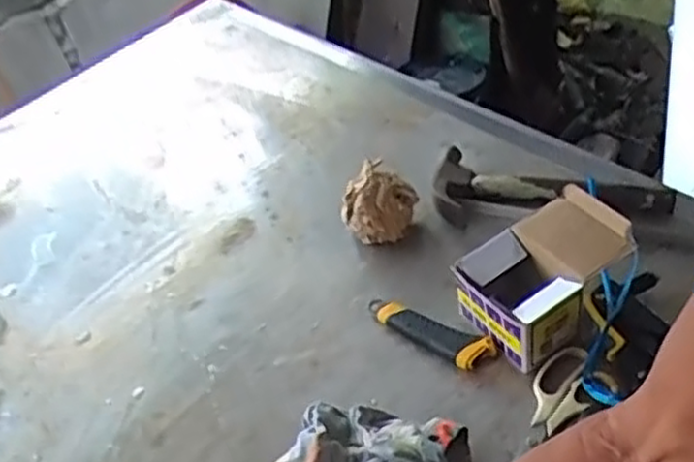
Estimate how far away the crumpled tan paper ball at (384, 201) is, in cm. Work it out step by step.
Opposite edges: (347, 182), (405, 233)
True size across the line of sight ~ 9.2 cm
Size in the image = sqrt((405 - 347)**2 + (233 - 182)**2) = 77 px
Focal length ~ 770 px
Distance = focal length * true size / size in the image = 770 * 9.2 / 77 = 92.0 cm
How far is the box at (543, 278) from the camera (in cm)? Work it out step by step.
Opposite edges: (607, 205), (480, 332)
True size across the line of sight ~ 19.0 cm
Size in the image = sqrt((607 - 480)**2 + (332 - 205)**2) = 180 px
Distance = focal length * true size / size in the image = 770 * 19.0 / 180 = 81.3 cm
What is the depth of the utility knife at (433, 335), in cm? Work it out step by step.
Opposite edges: (368, 306), (496, 356)
True size across the line of sight ~ 14.8 cm
Size in the image = sqrt((496 - 368)**2 + (356 - 306)**2) = 137 px
Distance = focal length * true size / size in the image = 770 * 14.8 / 137 = 83.2 cm
